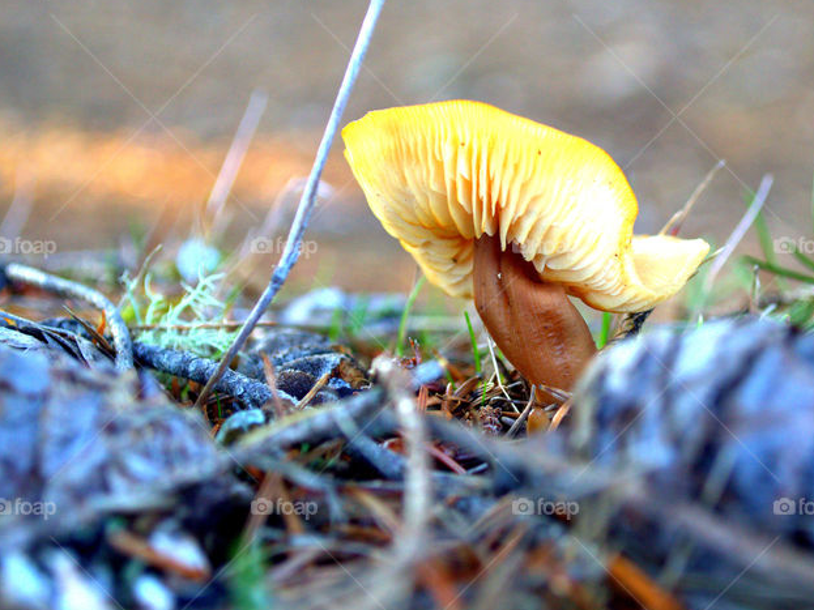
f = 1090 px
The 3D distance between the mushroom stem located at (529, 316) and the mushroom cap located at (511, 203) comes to 0.8 inches.
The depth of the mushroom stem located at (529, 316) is 5.9 inches.
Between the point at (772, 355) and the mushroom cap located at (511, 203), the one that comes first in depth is the point at (772, 355).
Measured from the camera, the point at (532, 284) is 6.0 inches away.
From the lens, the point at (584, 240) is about 5.5 inches away.
